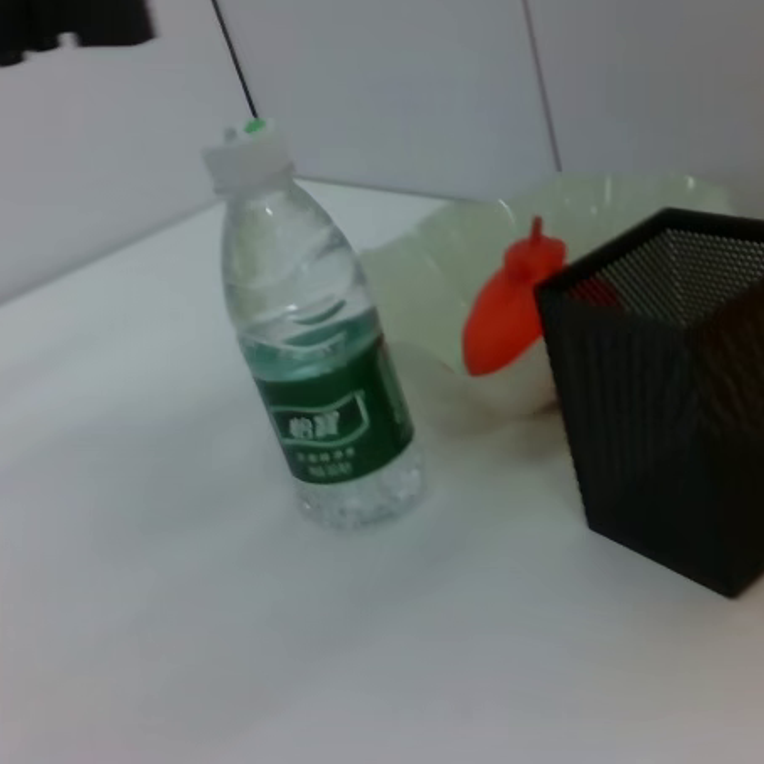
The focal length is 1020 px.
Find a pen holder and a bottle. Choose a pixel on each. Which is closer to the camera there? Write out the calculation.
Pen holder: pixel (694, 344), depth: about 31.1 cm
Bottle: pixel (297, 297), depth: about 40.4 cm
Comparison: 31.1 < 40.4
Closer to the camera: pen holder
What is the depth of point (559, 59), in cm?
64.8
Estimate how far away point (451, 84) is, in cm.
74.1
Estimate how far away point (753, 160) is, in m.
0.574
